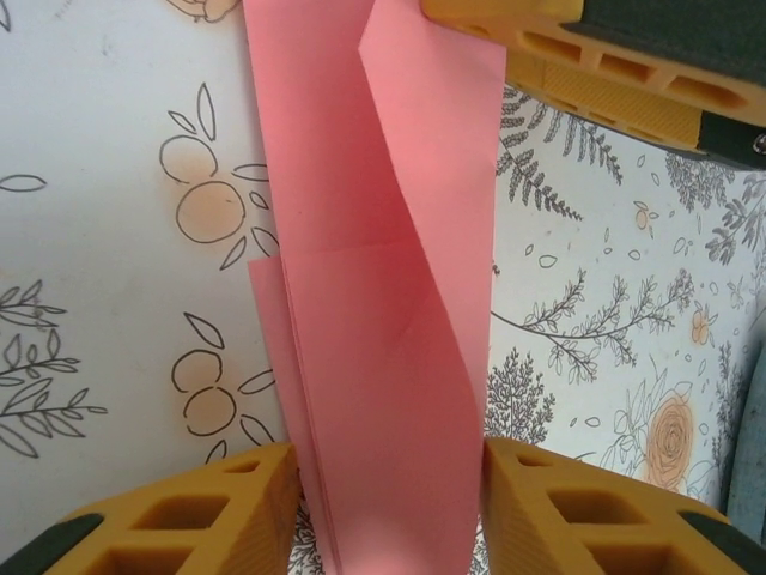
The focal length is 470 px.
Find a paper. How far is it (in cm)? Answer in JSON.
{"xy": [383, 300], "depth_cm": 9.1}
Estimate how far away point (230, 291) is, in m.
0.089
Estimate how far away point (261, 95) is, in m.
0.090
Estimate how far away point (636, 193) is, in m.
0.172
